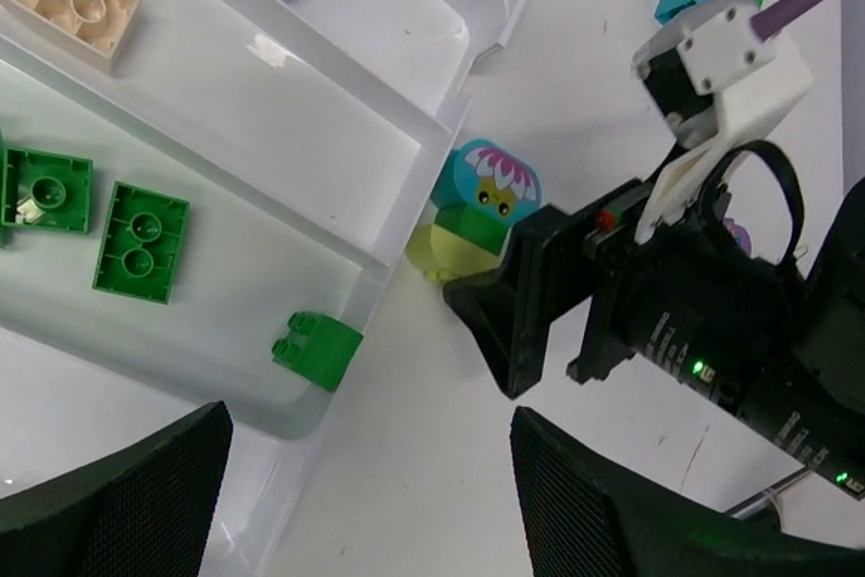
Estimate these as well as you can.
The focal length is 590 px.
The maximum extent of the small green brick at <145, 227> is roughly 4.8cm.
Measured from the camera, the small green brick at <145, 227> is 26.3cm away.
